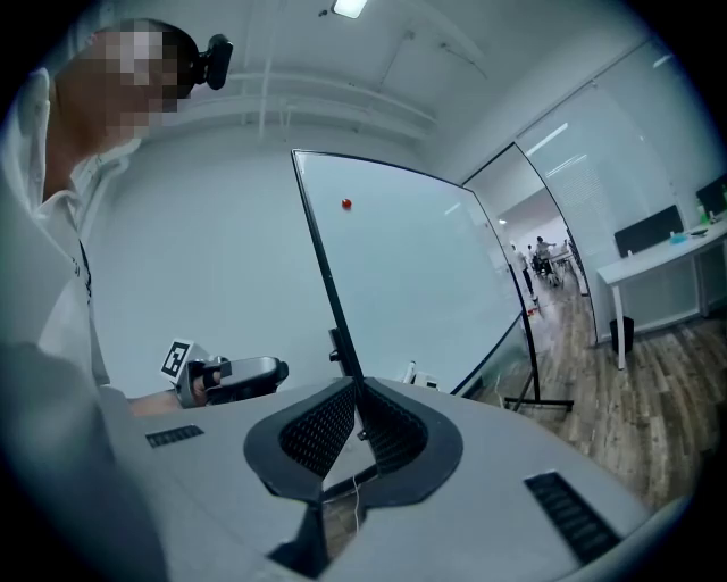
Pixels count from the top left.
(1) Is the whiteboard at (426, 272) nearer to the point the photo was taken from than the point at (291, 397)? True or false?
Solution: False
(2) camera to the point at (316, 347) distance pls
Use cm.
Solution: Approximately 104.8 centimeters.
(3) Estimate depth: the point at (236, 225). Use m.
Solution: Roughly 1.021 meters from the viewpoint.
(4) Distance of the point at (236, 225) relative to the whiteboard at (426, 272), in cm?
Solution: They're about 127.3 centimeters apart.
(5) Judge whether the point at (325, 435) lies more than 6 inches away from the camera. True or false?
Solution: False
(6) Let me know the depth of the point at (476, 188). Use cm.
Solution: Approximately 188.8 centimeters.
